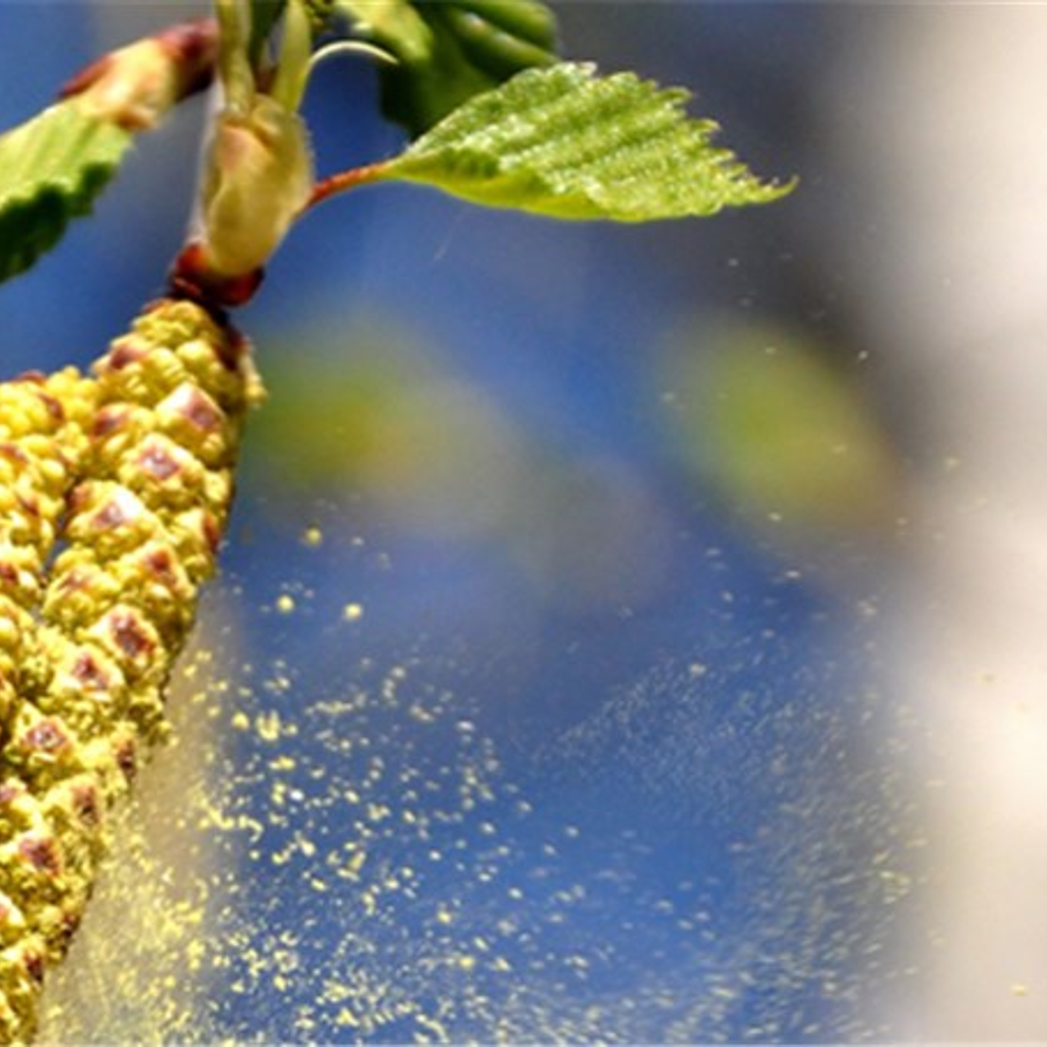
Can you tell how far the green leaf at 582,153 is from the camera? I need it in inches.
6.8
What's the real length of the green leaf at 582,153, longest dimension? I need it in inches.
0.8
